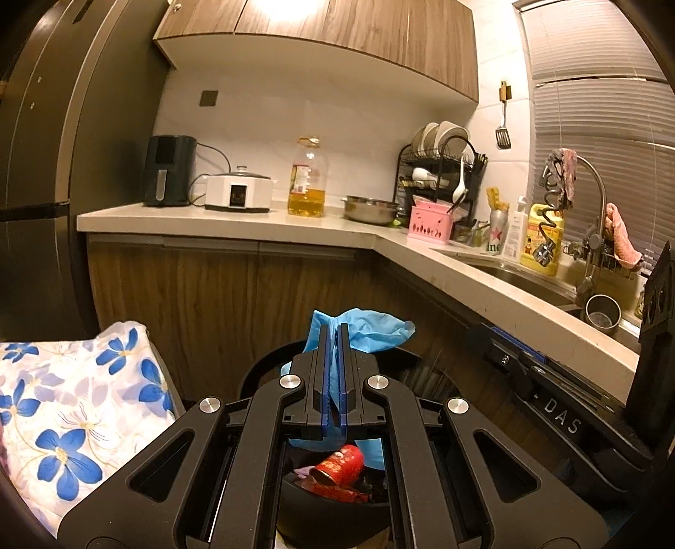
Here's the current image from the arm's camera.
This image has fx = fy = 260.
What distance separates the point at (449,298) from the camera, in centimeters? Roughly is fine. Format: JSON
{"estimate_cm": 46}
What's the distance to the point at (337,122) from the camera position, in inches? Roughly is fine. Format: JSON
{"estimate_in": 46}
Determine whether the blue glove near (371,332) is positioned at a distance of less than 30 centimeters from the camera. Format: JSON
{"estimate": true}
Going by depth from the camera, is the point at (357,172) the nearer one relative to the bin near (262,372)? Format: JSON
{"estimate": false}
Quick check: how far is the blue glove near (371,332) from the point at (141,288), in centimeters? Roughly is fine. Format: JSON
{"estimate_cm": 79}
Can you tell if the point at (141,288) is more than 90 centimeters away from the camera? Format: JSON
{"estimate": false}
